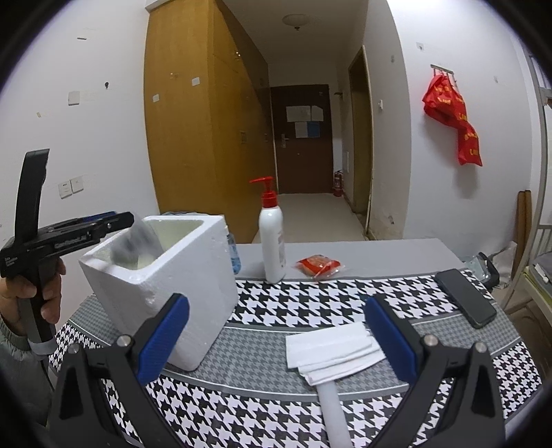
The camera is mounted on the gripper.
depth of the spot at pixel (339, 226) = 97 inches
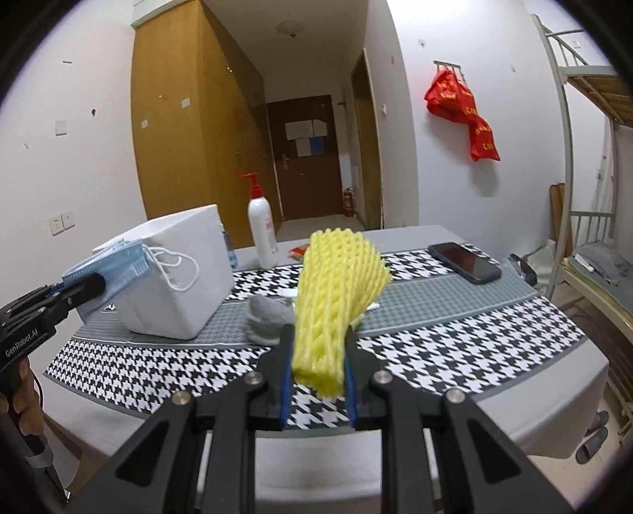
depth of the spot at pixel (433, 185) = 50 inches
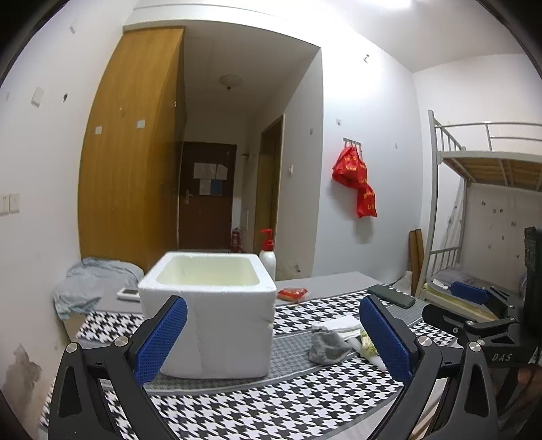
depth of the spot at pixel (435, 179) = 45 inches
